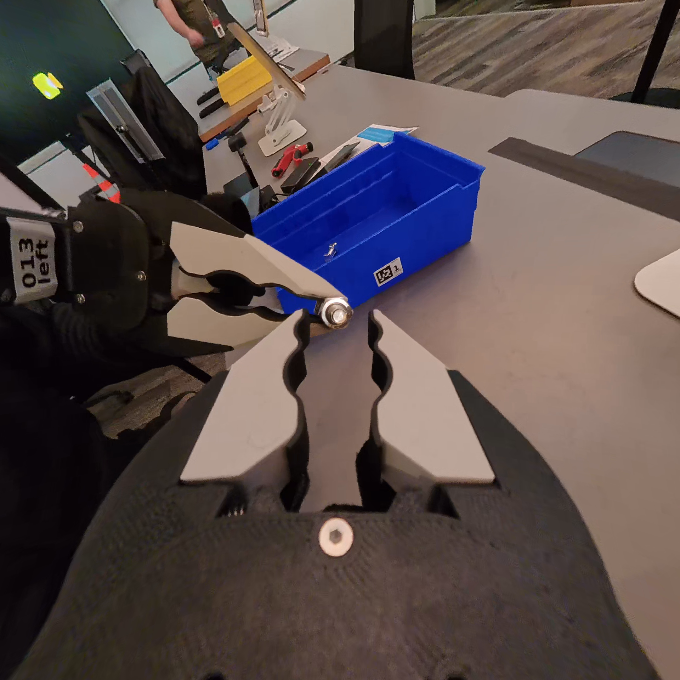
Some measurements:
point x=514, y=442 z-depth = 71 mm.
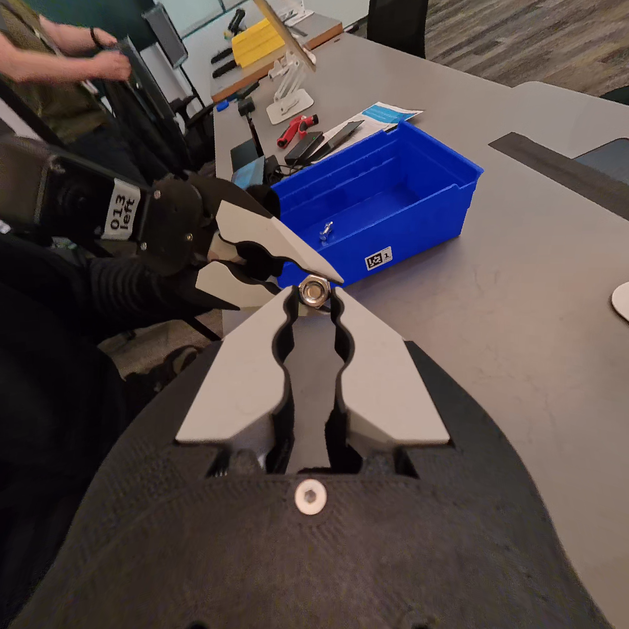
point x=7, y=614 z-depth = 176 mm.
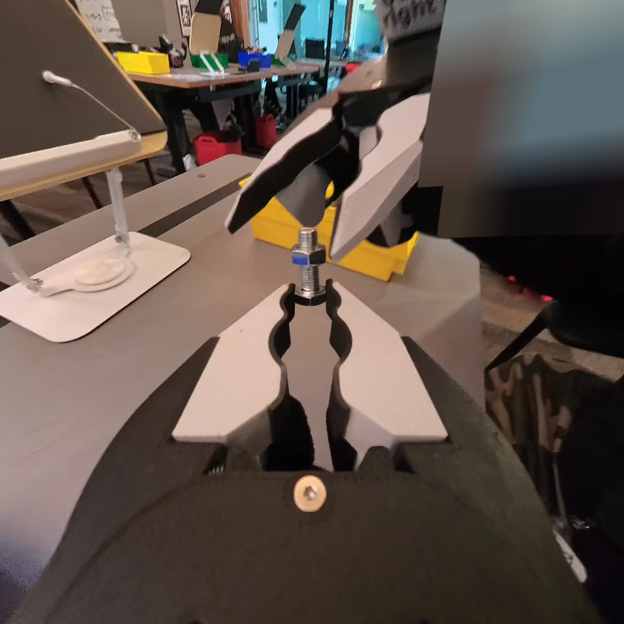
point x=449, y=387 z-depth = 75 mm.
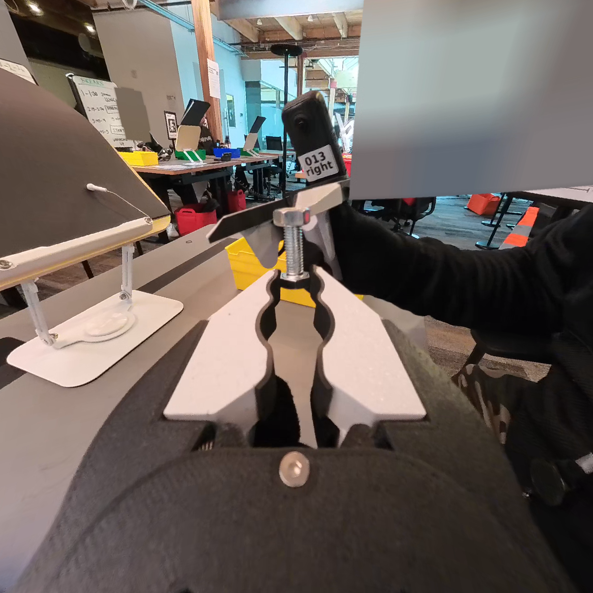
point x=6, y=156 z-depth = 330 mm.
